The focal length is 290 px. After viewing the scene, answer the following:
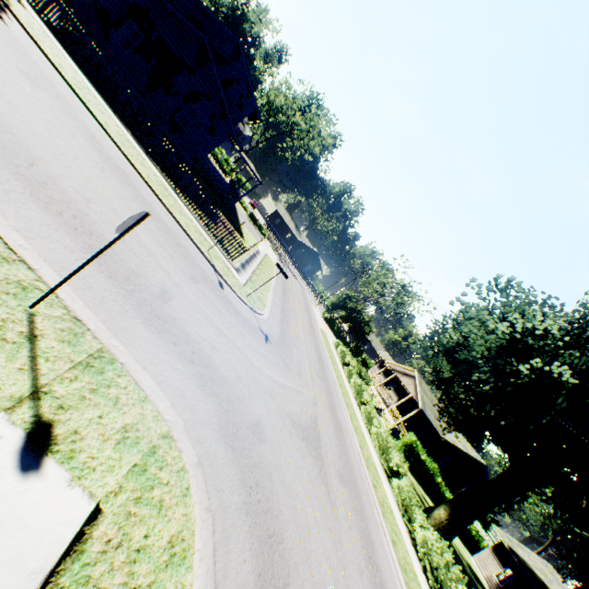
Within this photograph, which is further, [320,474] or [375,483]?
[375,483]

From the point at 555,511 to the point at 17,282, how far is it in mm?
19599

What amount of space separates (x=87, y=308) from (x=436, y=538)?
17.7 meters

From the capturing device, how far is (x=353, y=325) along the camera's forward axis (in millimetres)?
52125

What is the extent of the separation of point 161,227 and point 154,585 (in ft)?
34.0

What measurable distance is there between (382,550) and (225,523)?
28.8 ft

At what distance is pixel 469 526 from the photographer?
102 feet

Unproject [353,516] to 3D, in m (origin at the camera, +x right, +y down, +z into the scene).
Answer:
(2.07, 7.75, 10.27)

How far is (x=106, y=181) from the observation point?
951 cm

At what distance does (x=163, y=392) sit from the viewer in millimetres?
5848

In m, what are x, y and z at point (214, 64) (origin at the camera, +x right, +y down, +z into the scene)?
(-5.17, -14.92, 19.14)

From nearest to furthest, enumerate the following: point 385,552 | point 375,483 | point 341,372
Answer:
point 385,552 < point 375,483 < point 341,372

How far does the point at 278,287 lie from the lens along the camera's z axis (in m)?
27.8

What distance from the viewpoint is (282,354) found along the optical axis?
1498 cm

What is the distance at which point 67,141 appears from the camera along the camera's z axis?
8.91 meters

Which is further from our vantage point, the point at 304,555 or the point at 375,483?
the point at 375,483

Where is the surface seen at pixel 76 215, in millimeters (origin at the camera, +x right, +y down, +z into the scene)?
(-5171, -1869, 6996)

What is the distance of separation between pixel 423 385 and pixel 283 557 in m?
34.3

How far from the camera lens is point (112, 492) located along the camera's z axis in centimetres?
380

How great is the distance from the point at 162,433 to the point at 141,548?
165 centimetres

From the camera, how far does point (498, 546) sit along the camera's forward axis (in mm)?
27672

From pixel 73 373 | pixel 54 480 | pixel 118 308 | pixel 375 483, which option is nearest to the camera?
pixel 54 480
